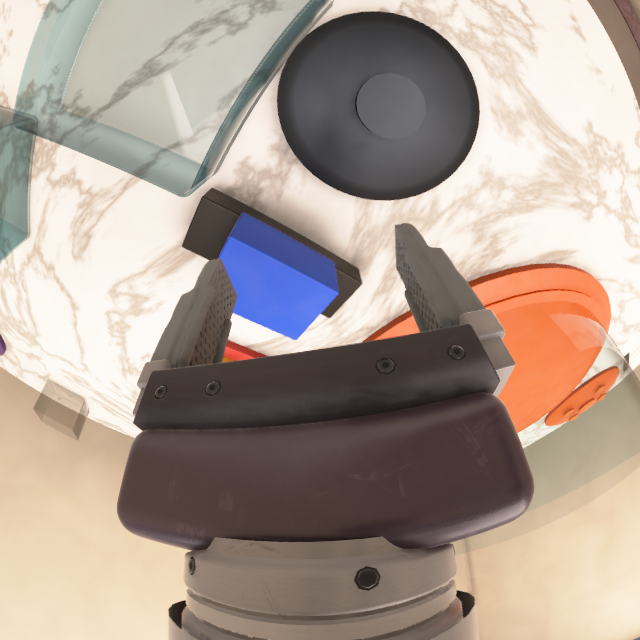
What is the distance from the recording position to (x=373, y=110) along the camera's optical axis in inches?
6.62

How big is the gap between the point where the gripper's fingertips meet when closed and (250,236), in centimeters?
7.9

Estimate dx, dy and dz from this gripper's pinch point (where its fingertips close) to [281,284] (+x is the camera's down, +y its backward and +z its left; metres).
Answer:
(0.004, -0.070, 0.025)

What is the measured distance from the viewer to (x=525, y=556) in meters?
0.973

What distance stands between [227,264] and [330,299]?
8.9cm

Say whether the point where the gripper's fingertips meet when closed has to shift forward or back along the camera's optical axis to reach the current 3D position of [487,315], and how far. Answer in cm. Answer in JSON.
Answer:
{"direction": "back", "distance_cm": 7.3}

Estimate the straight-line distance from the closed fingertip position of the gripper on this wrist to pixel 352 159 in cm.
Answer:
12.1

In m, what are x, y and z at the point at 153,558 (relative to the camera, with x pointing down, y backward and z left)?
(0.843, -0.596, 0.589)

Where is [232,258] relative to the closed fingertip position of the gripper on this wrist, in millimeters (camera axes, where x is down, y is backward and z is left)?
(-15, -52, 61)

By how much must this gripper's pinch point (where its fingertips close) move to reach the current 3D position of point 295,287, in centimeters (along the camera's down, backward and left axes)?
(0.6, -7.3, 1.4)

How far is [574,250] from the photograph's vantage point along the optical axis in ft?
0.914

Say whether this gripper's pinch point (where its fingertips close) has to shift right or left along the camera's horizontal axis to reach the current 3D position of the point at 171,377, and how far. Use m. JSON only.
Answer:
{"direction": "left", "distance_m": 0.037}

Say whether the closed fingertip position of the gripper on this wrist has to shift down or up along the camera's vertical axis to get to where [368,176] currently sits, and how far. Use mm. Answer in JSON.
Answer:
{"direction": "up", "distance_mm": 92}

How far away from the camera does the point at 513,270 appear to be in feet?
0.984

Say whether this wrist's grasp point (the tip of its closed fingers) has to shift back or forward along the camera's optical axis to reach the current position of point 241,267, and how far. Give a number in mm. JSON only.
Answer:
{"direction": "forward", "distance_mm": 58}

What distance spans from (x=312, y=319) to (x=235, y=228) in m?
0.103

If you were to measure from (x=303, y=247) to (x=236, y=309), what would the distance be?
0.081 m

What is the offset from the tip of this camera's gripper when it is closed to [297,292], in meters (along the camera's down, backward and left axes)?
(0.010, -0.077, 0.013)

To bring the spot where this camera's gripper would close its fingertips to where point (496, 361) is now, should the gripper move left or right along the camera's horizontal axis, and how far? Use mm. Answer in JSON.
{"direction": "right", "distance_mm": 55}

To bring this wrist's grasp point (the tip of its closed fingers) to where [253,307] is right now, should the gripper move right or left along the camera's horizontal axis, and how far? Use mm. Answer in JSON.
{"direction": "left", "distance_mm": 52}
